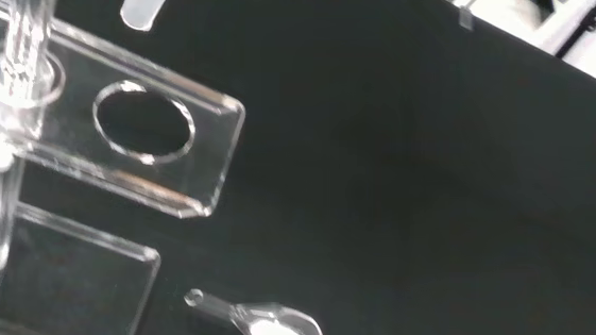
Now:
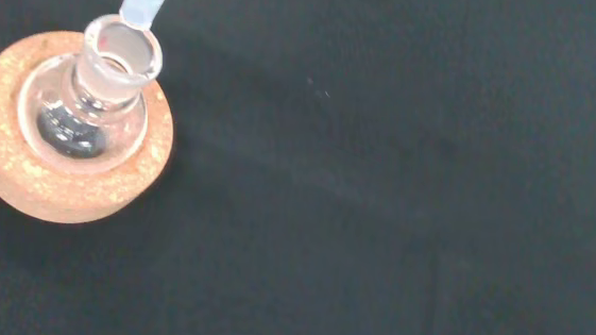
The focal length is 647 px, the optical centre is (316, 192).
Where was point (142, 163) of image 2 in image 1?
out of view
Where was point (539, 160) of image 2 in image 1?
out of view
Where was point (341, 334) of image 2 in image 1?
out of view
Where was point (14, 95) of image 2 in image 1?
out of view
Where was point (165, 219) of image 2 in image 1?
out of view
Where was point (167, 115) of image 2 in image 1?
out of view
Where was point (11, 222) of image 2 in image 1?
out of view
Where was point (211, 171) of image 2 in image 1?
out of view
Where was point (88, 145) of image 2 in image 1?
out of view
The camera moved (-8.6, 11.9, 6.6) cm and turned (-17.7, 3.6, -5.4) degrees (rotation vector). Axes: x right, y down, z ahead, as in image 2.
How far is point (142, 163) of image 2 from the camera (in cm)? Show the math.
Match in image 1: out of view, so can't triangulate
Estimated depth ≈ 27.9 cm
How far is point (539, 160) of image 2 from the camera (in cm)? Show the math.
Match in image 1: out of view, so can't triangulate
Estimated depth ≈ 47.1 cm
